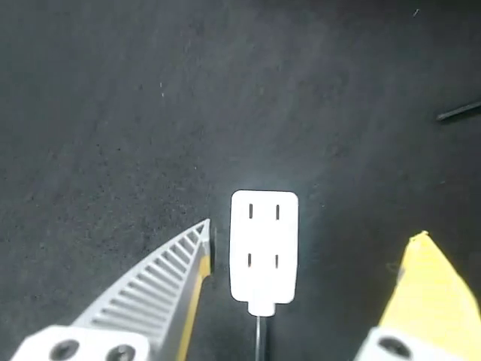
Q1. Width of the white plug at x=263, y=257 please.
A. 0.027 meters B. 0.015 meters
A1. A

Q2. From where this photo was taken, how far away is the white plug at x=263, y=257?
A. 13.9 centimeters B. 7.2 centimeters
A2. A

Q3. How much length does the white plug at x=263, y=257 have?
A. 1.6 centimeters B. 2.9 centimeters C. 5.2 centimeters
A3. C

